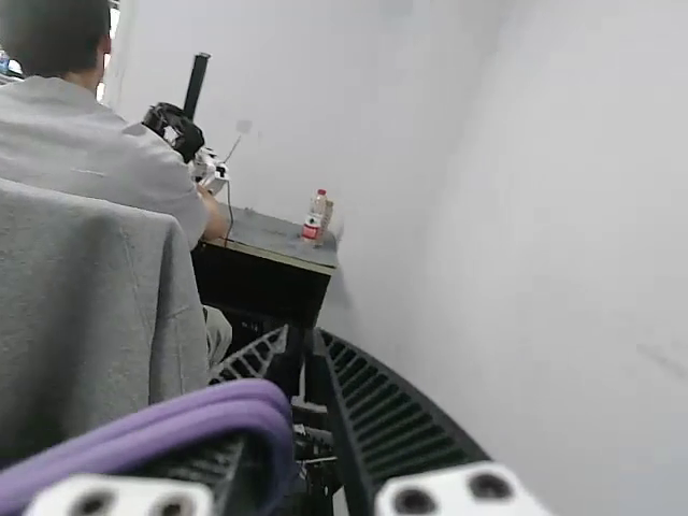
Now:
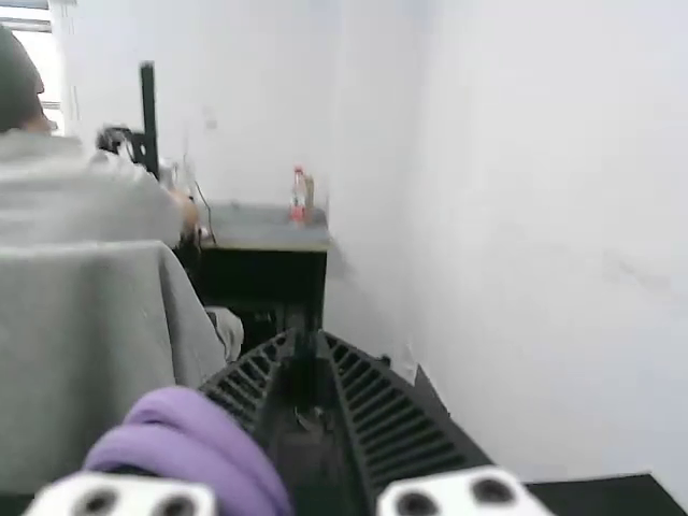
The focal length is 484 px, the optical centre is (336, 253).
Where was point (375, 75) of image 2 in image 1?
[420, 117]
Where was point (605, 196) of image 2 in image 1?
[648, 283]
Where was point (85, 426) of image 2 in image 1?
[40, 393]
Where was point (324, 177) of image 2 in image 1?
[344, 204]
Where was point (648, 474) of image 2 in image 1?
out of view
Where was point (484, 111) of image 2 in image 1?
[527, 173]
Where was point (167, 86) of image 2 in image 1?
[213, 79]
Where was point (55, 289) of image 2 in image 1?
[50, 238]
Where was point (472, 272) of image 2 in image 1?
[478, 332]
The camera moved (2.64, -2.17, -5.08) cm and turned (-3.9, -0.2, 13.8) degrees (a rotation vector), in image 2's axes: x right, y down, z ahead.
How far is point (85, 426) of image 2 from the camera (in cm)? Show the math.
In image 1: (40, 393)
Lens distortion: small
With the camera's turn undone = (40, 393) rotated by (3.9, 0.2, -13.8) degrees = (86, 422)
Shift in y = 422 - 426 = -4 px, too small to triangulate
Depth by eye: about 67.3 cm
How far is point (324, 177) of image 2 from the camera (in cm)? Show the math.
In image 1: (344, 204)
Lens distortion: small
With the camera's turn undone = (344, 204) rotated by (3.9, 0.2, -13.8) degrees = (330, 170)
Shift in y = 170 - 177 = -7 px, too small to triangulate
Depth by eye: about 215.7 cm
